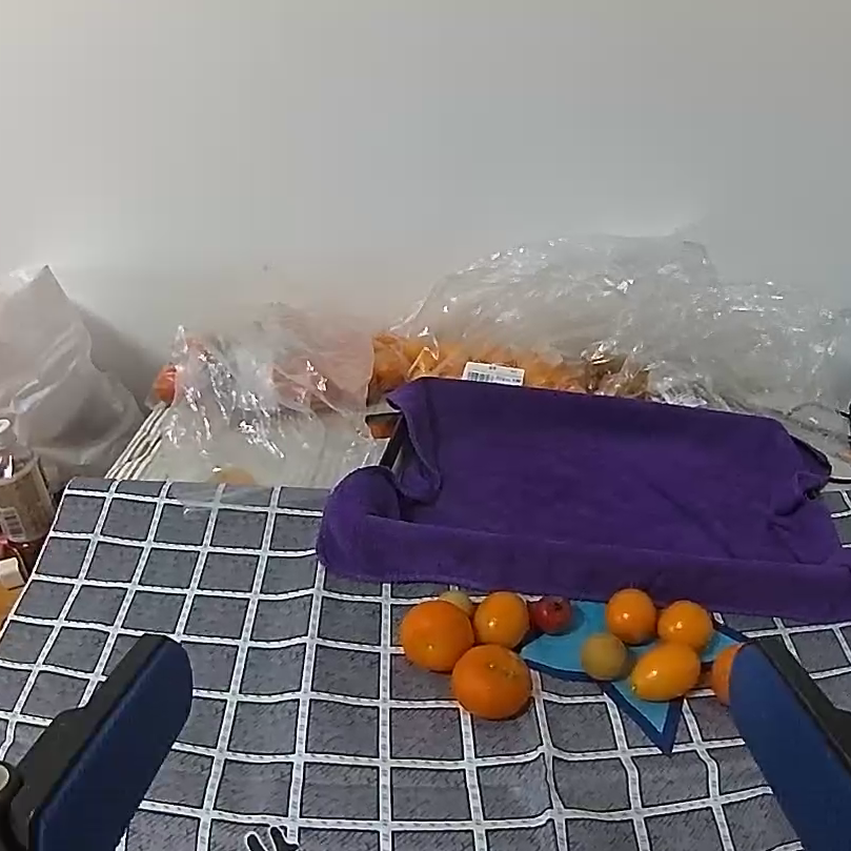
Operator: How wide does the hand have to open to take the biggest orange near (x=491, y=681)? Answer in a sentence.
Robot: The breadth of the biggest orange near (x=491, y=681) is about 41 millimeters.
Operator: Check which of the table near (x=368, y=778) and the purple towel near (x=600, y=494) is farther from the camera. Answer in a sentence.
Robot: Out of the table near (x=368, y=778) and the purple towel near (x=600, y=494), the one further from the camera is the purple towel.
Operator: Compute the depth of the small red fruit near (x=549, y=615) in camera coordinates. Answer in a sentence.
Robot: The small red fruit near (x=549, y=615) is at a depth of 364 millimeters.
